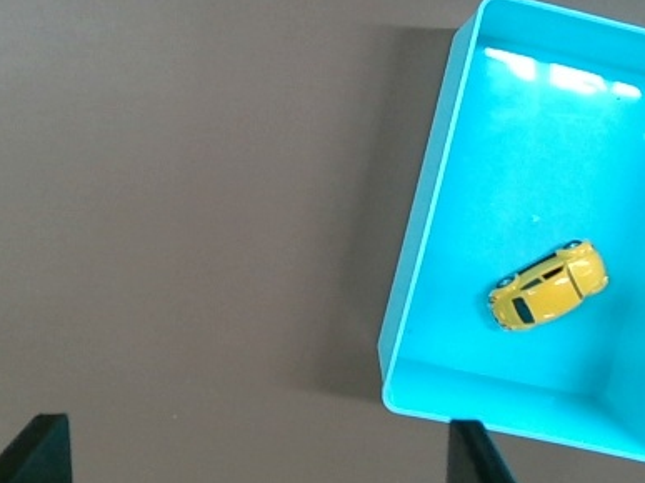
Question: How much is the width of the small yellow car at <539, 295> in centimeters? Number only.
Answer: 4.8

Question: What distance separates the small yellow car at <539, 295> from the camera in centimeters? Number only.
Answer: 55.7

Question: Work out how long the small yellow car at <539, 295> is. In centimeters, please. Number only.
Answer: 10.5

